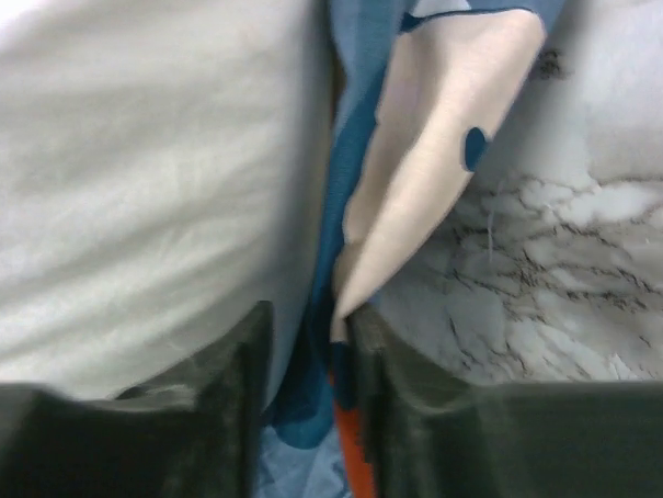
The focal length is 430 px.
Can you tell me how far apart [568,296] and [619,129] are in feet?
0.219

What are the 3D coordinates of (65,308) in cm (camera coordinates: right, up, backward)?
(-8.5, -1.9, -13.5)

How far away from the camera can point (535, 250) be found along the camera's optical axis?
19.0cm

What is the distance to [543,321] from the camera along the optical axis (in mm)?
188

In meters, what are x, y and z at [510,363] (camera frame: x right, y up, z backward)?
(0.086, -0.055, -0.206)

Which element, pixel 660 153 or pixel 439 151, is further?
pixel 660 153

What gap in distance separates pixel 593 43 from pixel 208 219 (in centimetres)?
15.6

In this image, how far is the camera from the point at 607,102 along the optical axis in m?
0.157

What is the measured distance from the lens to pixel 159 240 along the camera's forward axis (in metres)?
0.140

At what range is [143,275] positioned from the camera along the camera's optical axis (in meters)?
0.139

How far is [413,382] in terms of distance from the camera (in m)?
0.078

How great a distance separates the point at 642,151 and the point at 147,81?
0.166m

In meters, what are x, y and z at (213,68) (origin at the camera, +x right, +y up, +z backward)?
(-0.038, 0.057, -0.137)

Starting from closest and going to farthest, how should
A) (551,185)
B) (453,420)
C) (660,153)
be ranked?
1. (453,420)
2. (660,153)
3. (551,185)

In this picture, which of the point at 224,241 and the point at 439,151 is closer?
the point at 439,151

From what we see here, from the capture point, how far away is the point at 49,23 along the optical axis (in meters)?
0.127

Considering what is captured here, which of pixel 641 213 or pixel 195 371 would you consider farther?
pixel 641 213

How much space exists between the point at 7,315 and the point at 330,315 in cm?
10.1

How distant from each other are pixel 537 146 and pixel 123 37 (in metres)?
0.163

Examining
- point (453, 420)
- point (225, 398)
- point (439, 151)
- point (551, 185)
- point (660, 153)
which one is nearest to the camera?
point (453, 420)

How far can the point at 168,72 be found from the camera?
135mm

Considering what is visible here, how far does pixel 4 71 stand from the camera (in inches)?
4.90

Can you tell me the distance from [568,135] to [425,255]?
0.107 meters
